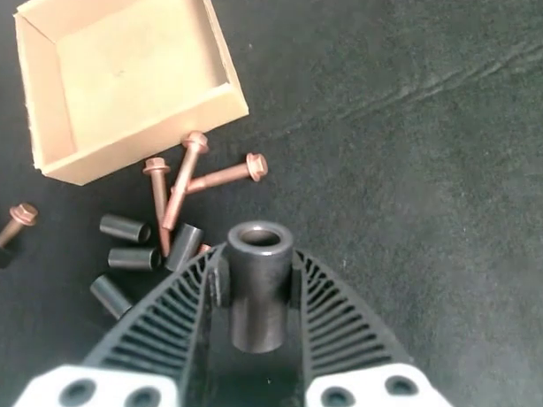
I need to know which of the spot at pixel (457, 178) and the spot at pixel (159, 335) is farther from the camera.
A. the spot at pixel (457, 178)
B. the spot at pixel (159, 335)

A.

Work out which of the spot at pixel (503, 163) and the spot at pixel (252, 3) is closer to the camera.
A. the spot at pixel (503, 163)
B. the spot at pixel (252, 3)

A.

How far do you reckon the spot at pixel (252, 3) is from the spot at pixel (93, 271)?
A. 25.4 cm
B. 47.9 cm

A.

